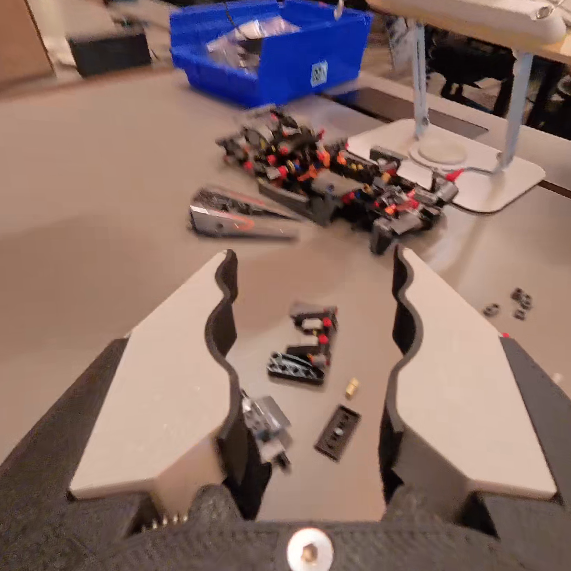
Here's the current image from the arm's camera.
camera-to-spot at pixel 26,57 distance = 0.649m
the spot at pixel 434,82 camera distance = 2.713m
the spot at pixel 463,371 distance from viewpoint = 0.079m
